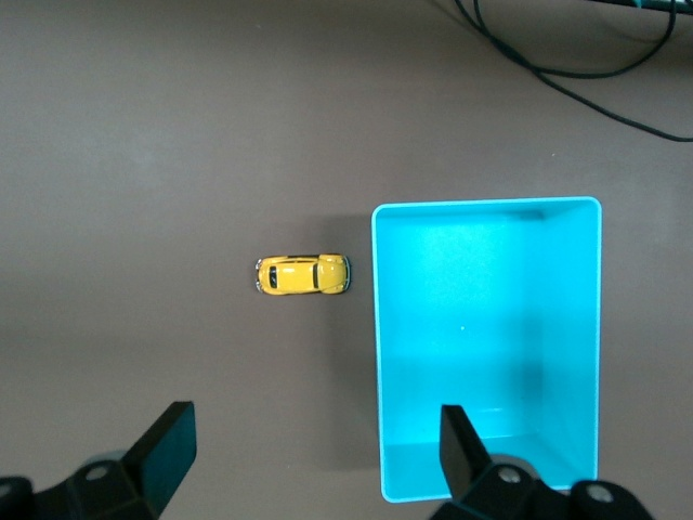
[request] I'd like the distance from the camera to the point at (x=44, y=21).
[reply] Its depth is about 48.3 centimeters.
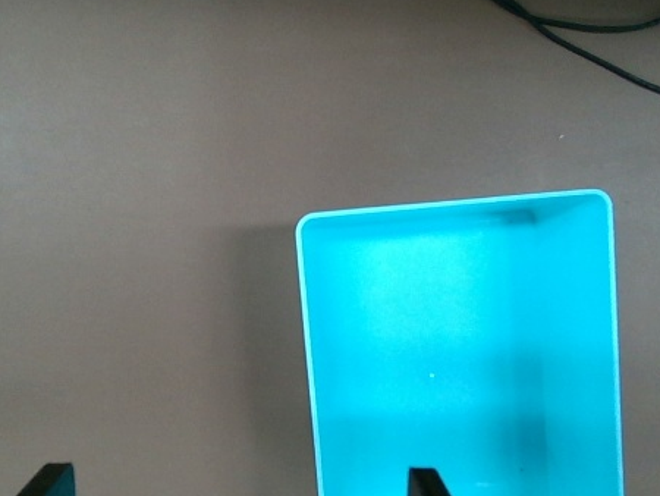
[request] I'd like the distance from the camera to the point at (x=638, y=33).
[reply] Its depth is about 55.4 centimeters.
